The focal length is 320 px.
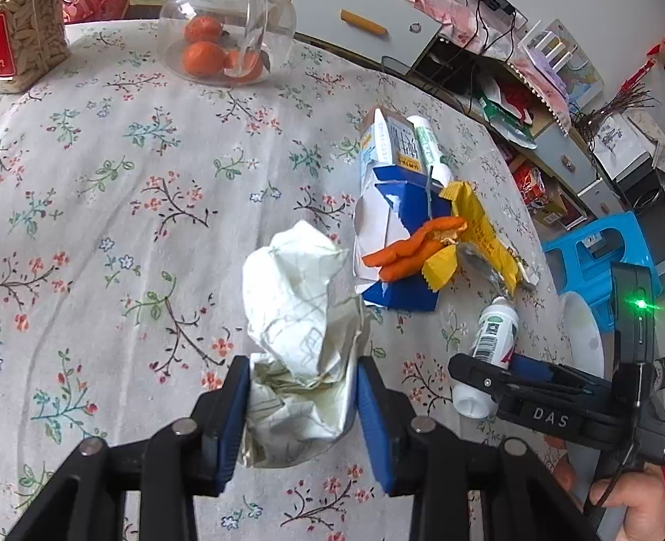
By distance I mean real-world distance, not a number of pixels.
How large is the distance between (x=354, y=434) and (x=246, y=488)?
7.2 cm

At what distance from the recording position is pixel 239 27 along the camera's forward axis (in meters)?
0.189

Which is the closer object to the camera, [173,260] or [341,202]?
[173,260]

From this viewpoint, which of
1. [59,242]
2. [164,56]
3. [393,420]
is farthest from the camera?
[164,56]

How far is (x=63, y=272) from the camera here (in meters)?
0.132

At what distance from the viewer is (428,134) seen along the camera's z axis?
0.302 metres

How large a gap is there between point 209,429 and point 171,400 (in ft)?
0.281

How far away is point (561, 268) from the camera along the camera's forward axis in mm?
1112

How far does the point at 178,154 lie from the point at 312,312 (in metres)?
0.168

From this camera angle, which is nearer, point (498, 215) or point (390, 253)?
point (390, 253)

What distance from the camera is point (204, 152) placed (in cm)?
20.9

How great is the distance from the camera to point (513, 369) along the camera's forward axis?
23.5 cm

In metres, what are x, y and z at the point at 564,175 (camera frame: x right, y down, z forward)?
(0.997, -0.409, 1.052)

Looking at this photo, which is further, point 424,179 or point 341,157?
point 341,157

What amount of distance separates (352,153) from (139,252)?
20.5 cm

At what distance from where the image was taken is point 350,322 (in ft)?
0.385

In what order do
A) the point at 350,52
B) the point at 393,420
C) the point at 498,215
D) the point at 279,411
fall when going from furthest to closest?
the point at 350,52
the point at 498,215
the point at 279,411
the point at 393,420

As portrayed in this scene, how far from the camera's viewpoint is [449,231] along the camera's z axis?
0.663ft

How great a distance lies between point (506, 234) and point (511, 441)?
0.346 meters

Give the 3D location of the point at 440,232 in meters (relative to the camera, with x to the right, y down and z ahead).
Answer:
(0.072, -0.026, 0.201)

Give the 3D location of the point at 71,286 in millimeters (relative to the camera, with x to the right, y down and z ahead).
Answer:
(-143, 7, 132)

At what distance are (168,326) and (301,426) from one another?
0.311ft

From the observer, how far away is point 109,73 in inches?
8.01
